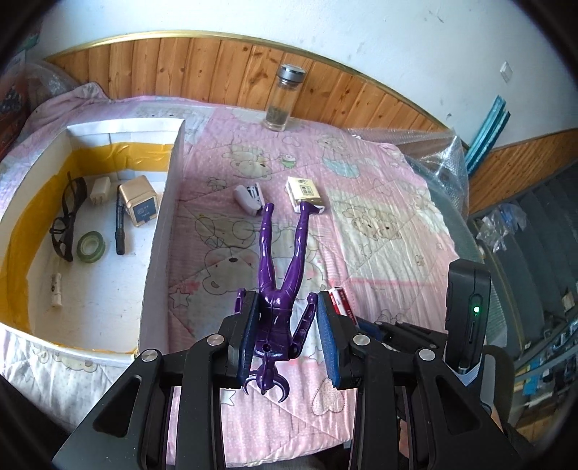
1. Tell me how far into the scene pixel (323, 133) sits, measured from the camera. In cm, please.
Roughly 64.0 cm.
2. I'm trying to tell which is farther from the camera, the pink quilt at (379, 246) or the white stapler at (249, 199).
The pink quilt.
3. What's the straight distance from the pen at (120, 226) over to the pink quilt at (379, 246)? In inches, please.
Roughly 17.7 in.
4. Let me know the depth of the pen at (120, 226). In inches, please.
Roughly 9.9 in.
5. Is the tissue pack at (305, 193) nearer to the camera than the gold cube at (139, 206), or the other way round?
The gold cube.
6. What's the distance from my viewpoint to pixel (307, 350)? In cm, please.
Roughly 25.6 cm.
